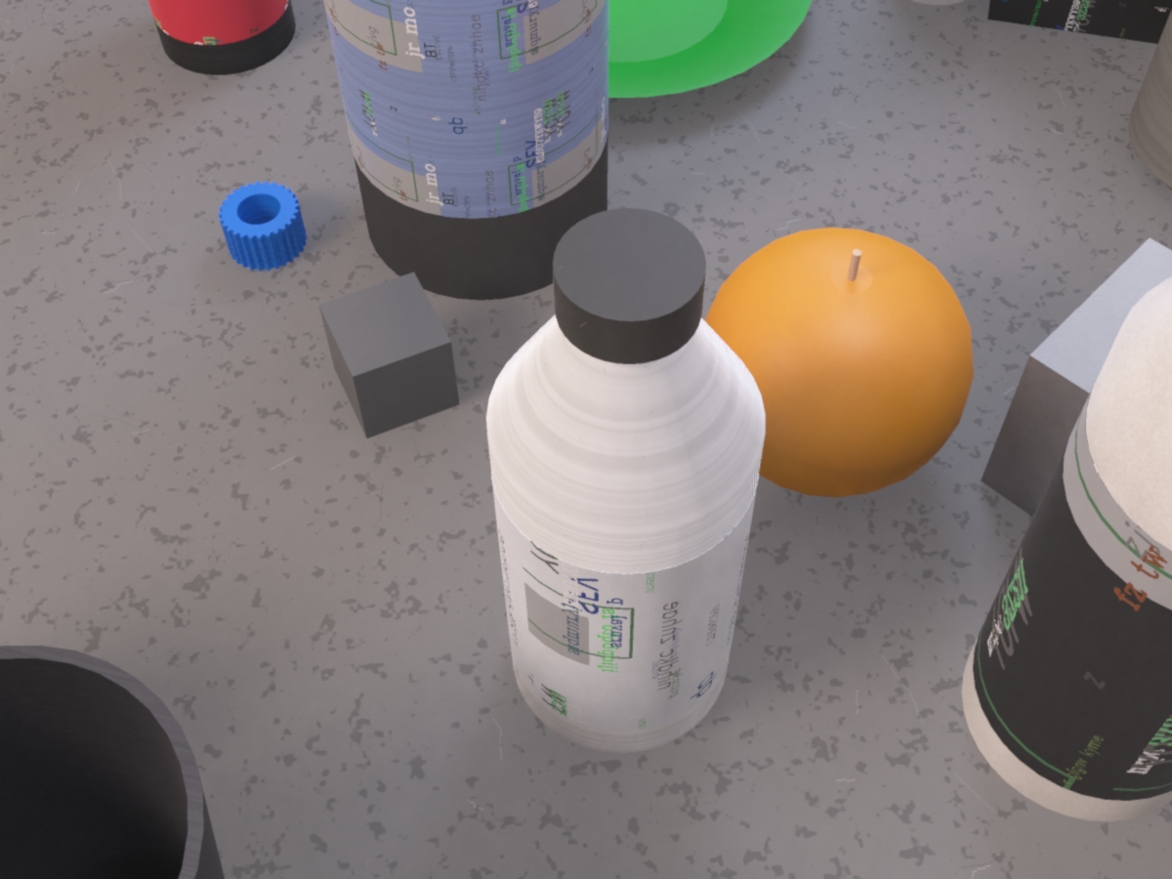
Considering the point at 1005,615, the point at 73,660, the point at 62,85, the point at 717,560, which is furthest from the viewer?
the point at 62,85

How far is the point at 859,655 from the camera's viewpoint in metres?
0.41

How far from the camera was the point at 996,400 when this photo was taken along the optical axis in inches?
18.11

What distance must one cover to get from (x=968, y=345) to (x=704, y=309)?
0.11 meters

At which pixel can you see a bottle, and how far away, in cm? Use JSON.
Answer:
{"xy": [624, 488], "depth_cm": 29.2}

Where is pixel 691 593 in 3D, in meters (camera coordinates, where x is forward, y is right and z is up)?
(0.325, 0.025, -0.036)

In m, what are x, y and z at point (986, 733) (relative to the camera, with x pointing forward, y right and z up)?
(0.381, 0.109, -0.080)

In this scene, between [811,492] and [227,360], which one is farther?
[227,360]

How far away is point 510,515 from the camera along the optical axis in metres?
0.32

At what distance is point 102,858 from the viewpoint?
13.98 inches

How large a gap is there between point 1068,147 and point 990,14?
3.05 inches

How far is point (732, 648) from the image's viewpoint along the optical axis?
40.8cm

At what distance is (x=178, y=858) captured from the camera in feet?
1.14

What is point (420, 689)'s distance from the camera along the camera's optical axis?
1.316 ft

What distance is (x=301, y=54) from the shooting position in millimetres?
565

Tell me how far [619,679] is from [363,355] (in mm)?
140

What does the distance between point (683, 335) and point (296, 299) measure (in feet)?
0.81

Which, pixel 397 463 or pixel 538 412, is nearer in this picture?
pixel 538 412
